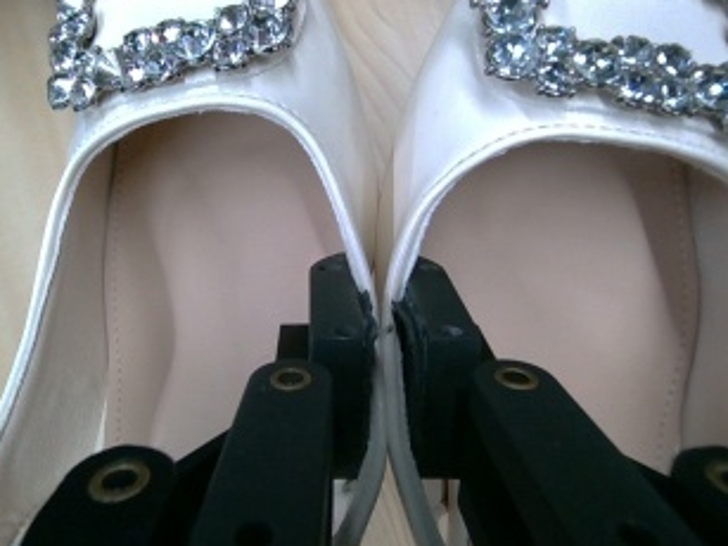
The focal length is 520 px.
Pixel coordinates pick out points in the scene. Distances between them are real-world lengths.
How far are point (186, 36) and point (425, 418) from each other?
0.271 feet

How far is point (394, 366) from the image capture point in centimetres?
8.9

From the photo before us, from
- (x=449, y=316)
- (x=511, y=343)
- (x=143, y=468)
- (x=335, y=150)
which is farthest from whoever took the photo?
(x=511, y=343)

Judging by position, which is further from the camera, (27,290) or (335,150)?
(27,290)

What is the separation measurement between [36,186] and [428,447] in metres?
0.27

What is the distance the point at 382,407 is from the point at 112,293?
100 mm

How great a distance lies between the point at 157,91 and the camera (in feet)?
0.34

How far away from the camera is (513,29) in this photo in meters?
0.10

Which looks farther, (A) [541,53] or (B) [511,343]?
(B) [511,343]

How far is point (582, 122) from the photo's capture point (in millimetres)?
97

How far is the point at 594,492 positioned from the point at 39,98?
31.6 cm

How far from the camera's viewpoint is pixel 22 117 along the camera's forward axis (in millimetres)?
269

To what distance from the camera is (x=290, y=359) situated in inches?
2.95

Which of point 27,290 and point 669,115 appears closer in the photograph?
point 669,115

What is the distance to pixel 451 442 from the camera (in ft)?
0.26

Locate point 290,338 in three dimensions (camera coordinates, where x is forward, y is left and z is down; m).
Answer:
(0.087, 0.013, 0.011)

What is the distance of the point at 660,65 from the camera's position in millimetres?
97

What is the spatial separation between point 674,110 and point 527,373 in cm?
6.0

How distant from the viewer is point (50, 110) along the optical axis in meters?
0.27

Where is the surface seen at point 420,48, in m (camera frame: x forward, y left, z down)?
(0.242, -0.026, -0.105)

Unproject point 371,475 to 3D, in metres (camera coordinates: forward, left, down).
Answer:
(0.082, -0.001, 0.032)

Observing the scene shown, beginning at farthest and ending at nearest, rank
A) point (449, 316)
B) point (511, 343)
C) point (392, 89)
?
point (392, 89) → point (511, 343) → point (449, 316)

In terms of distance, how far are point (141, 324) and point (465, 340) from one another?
0.365 ft
